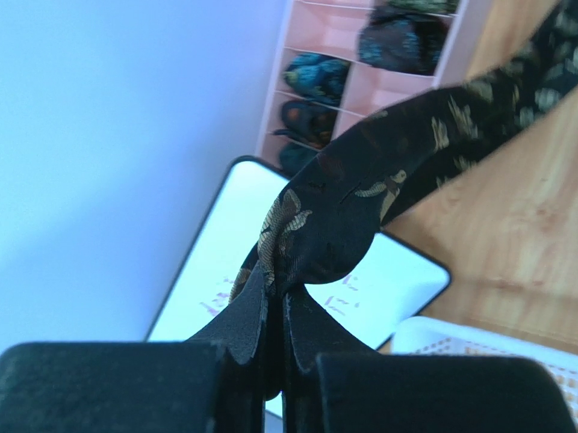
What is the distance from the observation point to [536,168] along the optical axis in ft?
1.378

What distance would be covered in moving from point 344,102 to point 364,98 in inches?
1.48

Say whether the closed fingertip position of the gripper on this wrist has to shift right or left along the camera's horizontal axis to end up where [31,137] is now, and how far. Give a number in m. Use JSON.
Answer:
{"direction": "left", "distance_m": 0.276}

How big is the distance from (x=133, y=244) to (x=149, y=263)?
0.049 meters

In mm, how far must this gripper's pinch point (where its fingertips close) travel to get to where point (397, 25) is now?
360

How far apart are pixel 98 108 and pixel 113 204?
0.425 feet

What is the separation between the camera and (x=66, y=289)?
1.709 feet

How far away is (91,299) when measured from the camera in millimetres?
557

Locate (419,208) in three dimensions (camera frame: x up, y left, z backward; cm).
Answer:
(1.0, -16.9, -51.1)

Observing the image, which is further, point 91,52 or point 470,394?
point 91,52

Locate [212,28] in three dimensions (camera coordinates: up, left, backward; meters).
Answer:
(0.246, 0.100, -0.510)

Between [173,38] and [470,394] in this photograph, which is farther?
[173,38]

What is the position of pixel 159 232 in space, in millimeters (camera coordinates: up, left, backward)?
(-24, 198, -592)

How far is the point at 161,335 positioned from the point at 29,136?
0.335m

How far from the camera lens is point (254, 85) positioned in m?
0.597

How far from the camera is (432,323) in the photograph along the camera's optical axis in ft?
1.330

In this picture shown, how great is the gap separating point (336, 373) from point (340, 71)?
49.7 centimetres

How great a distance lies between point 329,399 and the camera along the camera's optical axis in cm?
3.4

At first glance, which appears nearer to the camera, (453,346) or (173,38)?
(453,346)

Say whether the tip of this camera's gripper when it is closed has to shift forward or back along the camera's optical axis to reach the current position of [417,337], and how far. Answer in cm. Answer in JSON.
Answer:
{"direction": "forward", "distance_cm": 28.0}

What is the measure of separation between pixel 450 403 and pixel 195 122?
561 mm

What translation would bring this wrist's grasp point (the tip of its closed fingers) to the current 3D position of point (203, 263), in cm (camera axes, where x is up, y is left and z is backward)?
(-4.2, 10.9, -36.5)

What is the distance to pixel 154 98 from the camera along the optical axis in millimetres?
494

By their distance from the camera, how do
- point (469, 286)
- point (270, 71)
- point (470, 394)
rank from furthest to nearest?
1. point (270, 71)
2. point (469, 286)
3. point (470, 394)

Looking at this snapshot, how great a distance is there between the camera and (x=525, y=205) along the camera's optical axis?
1.413 ft

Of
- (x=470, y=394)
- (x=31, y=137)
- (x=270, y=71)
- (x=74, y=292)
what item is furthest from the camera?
(x=270, y=71)

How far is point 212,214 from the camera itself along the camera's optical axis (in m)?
0.478
